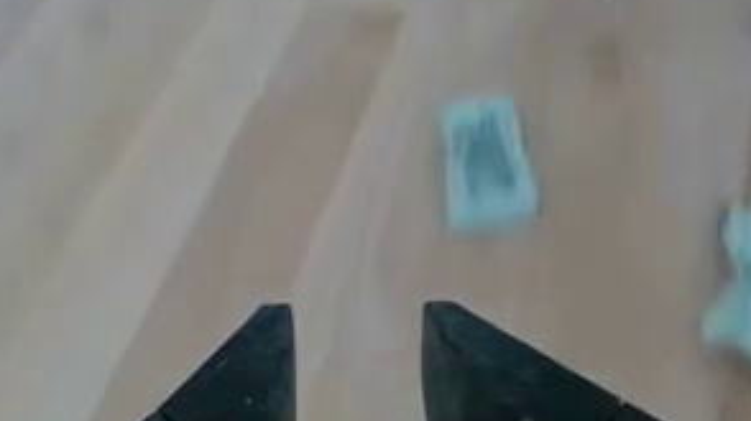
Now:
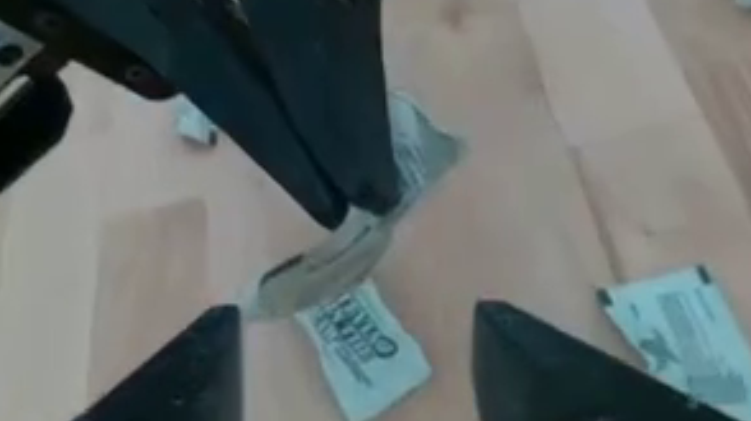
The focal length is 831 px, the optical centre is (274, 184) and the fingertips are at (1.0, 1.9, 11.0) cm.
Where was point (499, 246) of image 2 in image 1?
[648, 139]
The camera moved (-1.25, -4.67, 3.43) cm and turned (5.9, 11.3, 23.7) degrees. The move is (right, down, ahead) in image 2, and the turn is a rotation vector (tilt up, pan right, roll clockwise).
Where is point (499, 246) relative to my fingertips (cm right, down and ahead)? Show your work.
Match in image 1: (648, 139)
Lens distortion: small
Corrected for the turn = (648, 139) rotated by (-5.9, -11.3, -23.7) degrees = (438, 118)
Shift in y = 118 - 246 = -128 px
Pixels from centre = 118 - 184 = -66 px
Depth = (focal length * move down - pixels from centre * move ahead) / shift = (831 * (-4.67) - (-66) * 3.43) / (-128) = (-3880.77 - (-226.38)) / (-128) = -3654.39 / (-128) = 28.5 cm
Right of the camera = (x - centre x) * depth / focal length = (499 - 274) * 28.5 / 831 = 7.7 cm
Down from the camera = (y - centre y) * depth / focal length = (246 - 184) * 28.5 / 831 = 2.1 cm
From the fingertips = (right, down, depth) - fingertips = (7.7, 2.1, 28.5) - (1.0, 1.9, 11.0) = (6.7, 0.2, 17.5) cm
Between the fingers? no
